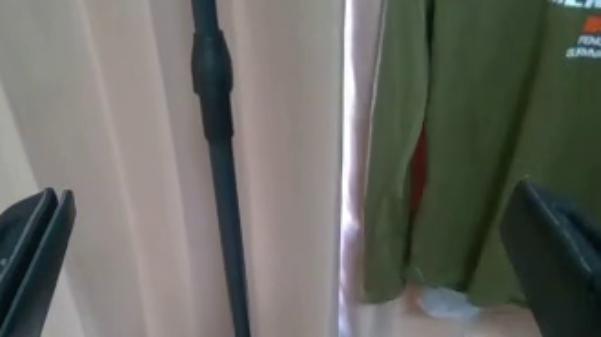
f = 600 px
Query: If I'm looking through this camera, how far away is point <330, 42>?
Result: About 69.8 cm.
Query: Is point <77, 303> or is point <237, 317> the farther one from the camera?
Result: Point <77, 303>.
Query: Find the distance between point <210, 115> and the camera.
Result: About 50.9 cm.
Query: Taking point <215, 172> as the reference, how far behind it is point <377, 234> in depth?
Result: About 31.0 cm.
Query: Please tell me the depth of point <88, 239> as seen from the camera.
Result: About 78.4 cm.
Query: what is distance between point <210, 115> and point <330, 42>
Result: About 23.8 cm.
